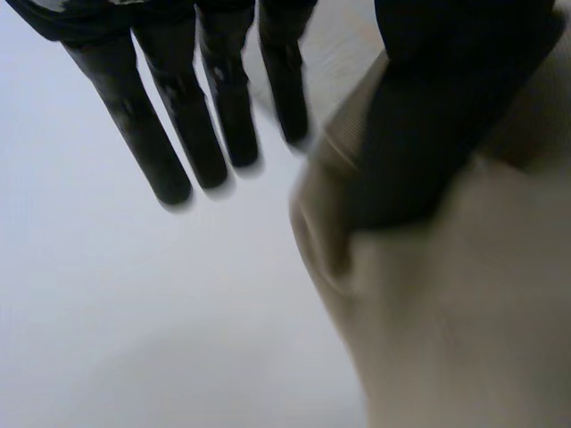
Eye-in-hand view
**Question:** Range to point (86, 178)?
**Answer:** Maybe 66.0 cm.

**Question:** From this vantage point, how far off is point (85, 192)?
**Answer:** That's 66.0 cm.

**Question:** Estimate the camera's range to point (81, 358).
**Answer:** Roughly 65.1 cm.

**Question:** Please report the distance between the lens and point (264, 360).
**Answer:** Close to 59.0 cm.

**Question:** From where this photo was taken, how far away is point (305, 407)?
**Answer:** I'd estimate 58.3 cm.

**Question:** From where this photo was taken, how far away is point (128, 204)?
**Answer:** Roughly 64.5 cm.

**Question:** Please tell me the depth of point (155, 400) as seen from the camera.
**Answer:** I'd estimate 62.9 cm.

